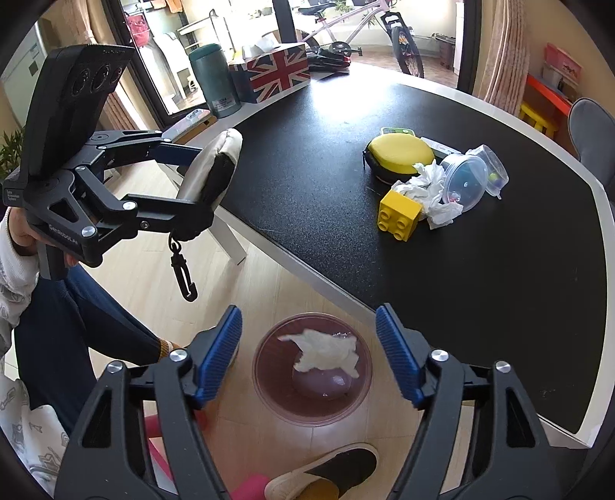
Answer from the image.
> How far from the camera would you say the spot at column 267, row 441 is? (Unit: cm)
Roughly 45.3 cm from the viewpoint.
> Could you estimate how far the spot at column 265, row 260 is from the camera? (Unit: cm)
74.5 cm.
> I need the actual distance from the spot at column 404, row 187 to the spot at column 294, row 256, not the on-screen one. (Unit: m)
Just about 0.113 m.
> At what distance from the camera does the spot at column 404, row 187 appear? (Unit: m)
0.185 m or so.
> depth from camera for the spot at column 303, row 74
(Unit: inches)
Its depth is about 16.9 in.
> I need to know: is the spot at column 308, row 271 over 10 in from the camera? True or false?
False.
